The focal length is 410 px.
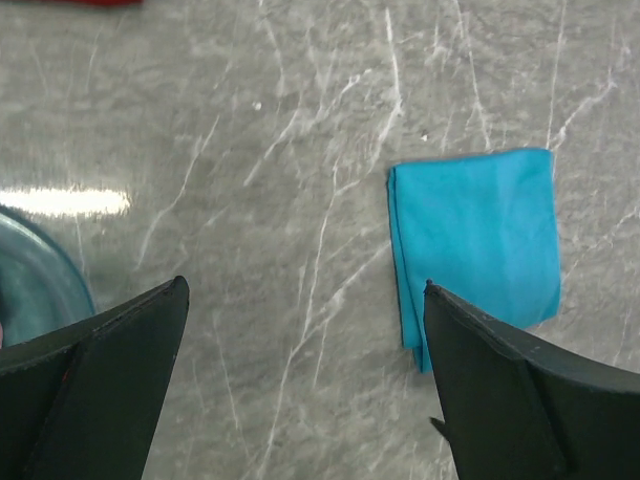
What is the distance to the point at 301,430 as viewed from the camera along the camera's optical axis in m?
0.358

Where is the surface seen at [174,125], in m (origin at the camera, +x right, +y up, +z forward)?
(-0.109, 0.086, 0.308)

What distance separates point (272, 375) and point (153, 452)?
104 millimetres

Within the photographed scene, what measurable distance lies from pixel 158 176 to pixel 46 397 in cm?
25.1

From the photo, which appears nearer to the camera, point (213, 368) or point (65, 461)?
point (65, 461)

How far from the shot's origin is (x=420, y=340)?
15.89 inches

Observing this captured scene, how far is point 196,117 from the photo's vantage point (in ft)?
1.034

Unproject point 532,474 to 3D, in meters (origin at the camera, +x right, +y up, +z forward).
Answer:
(0.039, -0.043, 0.074)

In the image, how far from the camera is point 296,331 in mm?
355

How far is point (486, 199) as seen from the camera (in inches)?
17.20

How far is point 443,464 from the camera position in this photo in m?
0.434

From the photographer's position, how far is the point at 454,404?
114 millimetres

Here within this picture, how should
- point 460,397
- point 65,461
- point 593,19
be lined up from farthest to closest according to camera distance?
point 593,19 → point 460,397 → point 65,461

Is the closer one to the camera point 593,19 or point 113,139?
point 113,139

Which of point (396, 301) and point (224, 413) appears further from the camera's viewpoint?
point (396, 301)

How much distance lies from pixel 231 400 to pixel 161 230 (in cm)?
14.7

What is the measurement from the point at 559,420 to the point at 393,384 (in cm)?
35.9

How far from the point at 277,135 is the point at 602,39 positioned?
51.7 centimetres

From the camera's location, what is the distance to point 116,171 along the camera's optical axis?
0.952 feet

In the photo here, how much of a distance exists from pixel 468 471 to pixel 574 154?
553 mm

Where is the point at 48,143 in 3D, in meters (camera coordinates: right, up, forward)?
(-0.181, 0.065, 0.272)

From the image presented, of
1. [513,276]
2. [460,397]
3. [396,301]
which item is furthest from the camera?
[513,276]

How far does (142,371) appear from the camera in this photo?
112 mm
